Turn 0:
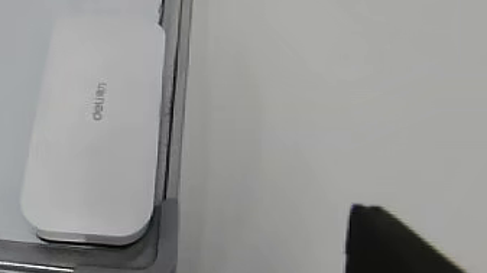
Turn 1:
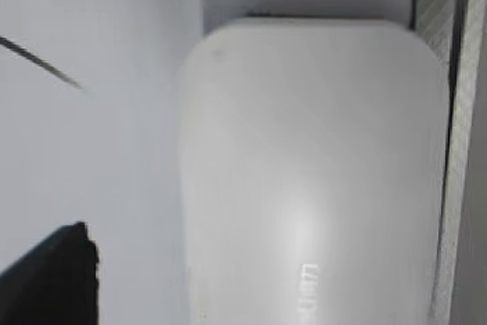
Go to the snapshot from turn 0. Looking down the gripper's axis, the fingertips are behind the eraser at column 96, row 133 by 203 mm.
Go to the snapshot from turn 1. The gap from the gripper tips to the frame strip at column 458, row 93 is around 82 mm.
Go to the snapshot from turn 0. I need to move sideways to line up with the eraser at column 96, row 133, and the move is 28 mm left.
